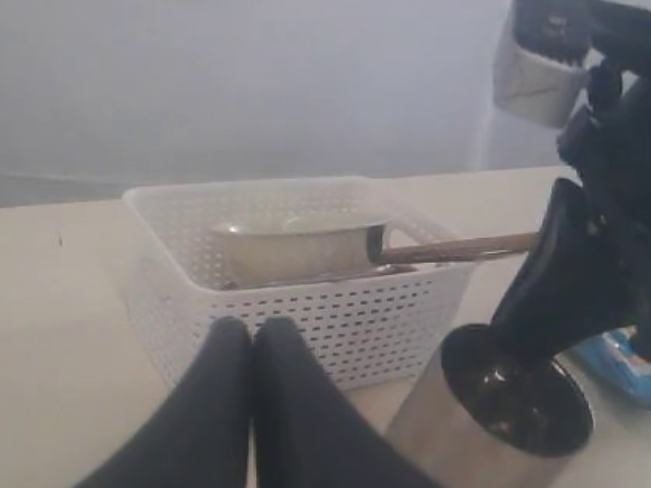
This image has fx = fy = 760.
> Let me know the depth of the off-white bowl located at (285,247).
Approx. 49.1 cm
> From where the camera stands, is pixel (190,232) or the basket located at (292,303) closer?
The basket located at (292,303)
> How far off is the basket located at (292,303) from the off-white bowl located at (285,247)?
Approx. 3.9 cm
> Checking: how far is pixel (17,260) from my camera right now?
Approx. 59.5 cm
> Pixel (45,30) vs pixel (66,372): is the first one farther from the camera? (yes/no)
Yes
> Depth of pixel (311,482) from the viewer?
Approx. 7.3 cm
